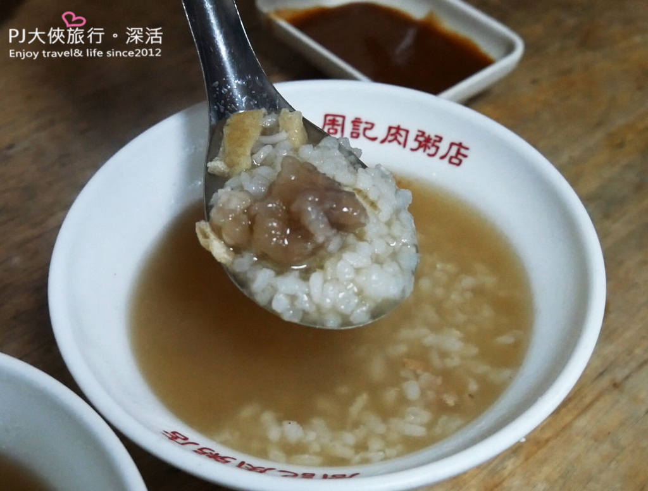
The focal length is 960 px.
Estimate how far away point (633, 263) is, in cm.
31.0
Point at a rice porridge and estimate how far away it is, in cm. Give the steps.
Location: (338, 369)
Opposite edges: (140, 369), (529, 329)
Span in pixels = sqrt((529 - 140)**2 + (369 - 329)**2) = 391 px
Physical span ~ 11.3 cm
Distance from the camera = focal length * physical span / span in pixels = 960 * 11.3 / 391 = 27.7 cm
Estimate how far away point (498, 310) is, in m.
0.29
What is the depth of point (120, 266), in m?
0.28
